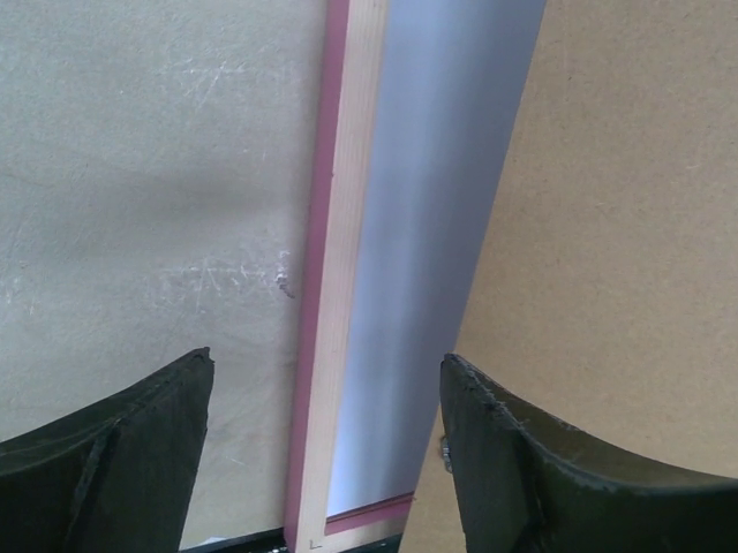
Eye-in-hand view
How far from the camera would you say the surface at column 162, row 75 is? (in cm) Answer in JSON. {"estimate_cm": 16.9}
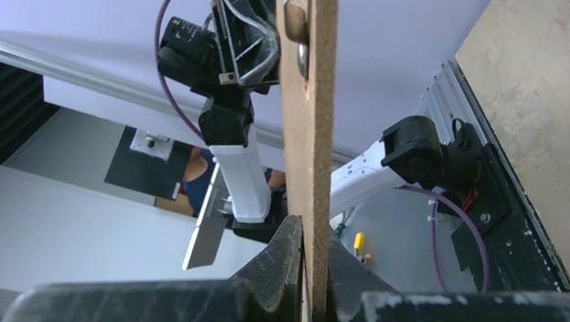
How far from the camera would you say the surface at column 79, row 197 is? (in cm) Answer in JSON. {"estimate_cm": 327.0}
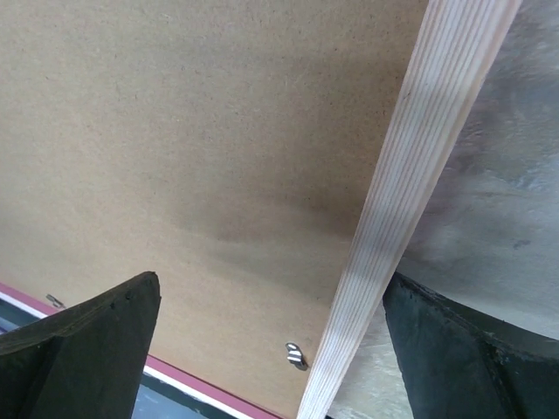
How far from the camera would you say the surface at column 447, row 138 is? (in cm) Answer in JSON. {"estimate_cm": 9.8}
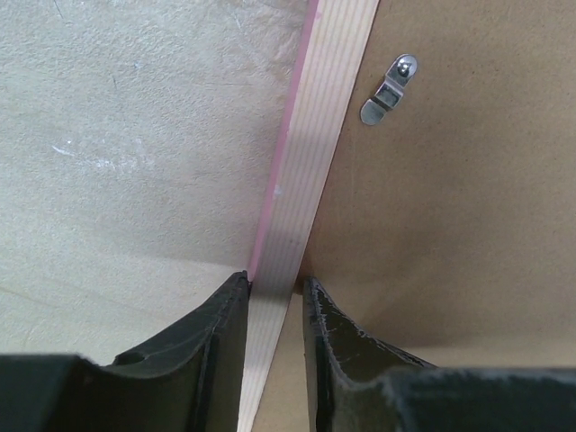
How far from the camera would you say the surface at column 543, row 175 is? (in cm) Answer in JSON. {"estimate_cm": 14.1}
